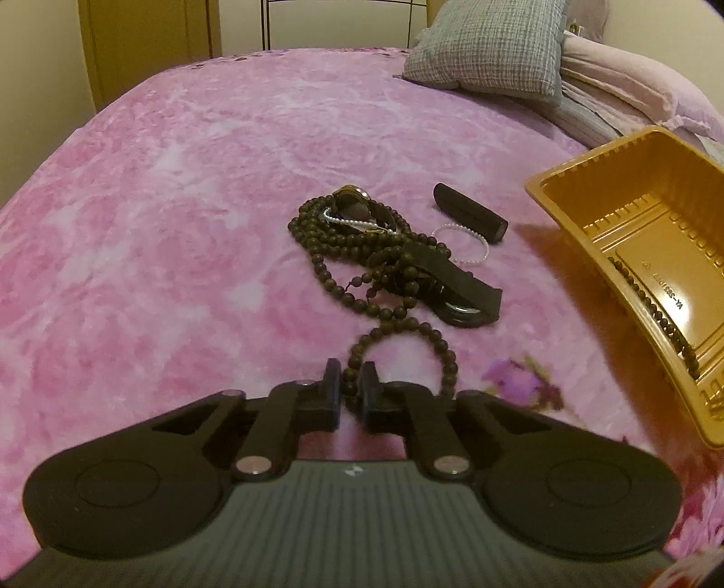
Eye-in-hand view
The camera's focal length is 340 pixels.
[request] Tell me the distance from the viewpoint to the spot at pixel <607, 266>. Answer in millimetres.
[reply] 179 millimetres.
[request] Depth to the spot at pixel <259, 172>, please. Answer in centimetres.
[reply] 32.7 centimetres.
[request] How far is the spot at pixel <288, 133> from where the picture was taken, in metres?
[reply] 0.408 metres.
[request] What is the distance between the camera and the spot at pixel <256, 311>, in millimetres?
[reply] 187 millimetres.
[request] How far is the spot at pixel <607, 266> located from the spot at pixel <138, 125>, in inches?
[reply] 25.6 inches.
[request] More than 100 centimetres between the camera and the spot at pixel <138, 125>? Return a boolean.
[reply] False
